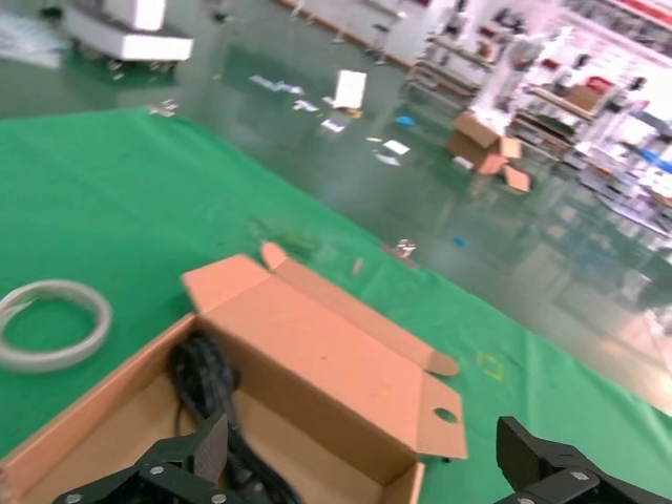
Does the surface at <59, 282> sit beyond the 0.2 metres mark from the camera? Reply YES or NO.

YES

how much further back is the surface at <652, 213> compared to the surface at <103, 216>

5.22 metres

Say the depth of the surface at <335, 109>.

3.93 metres

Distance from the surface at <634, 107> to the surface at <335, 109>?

4.57 metres

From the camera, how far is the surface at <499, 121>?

4.64 metres

